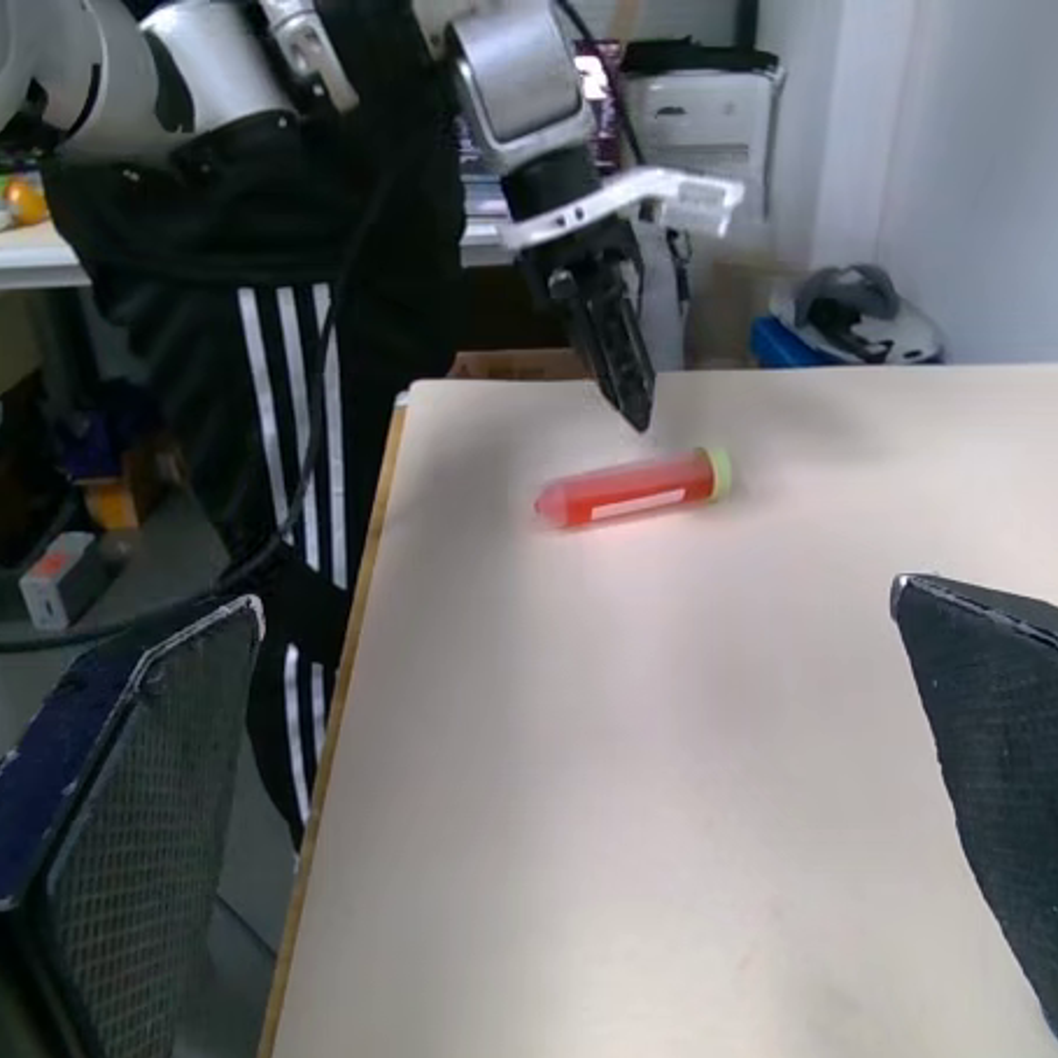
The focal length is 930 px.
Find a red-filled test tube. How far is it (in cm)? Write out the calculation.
Pixel: (686, 478)
Opposite edges: (536, 510), (730, 470)
Size in pixels = sqrt((730 - 536)**2 + (510 - 470)**2) = 198 px
Actual size ~ 11.3 cm
Distance = focal length * actual size / size in pixels = 930 * 11.3 / 198 = 53.1 cm
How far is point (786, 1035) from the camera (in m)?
0.258
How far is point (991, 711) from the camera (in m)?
0.085
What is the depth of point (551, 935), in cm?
29.0
